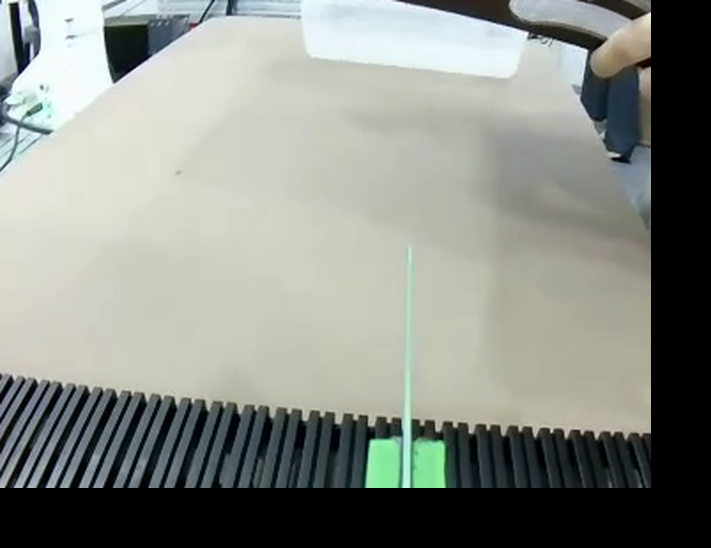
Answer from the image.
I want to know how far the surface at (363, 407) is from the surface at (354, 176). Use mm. 273mm
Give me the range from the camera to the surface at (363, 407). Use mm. 321mm
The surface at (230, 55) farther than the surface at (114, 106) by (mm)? 162mm
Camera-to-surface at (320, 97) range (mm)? 720mm
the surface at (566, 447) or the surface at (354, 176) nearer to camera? the surface at (566, 447)
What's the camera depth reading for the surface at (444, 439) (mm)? 279mm
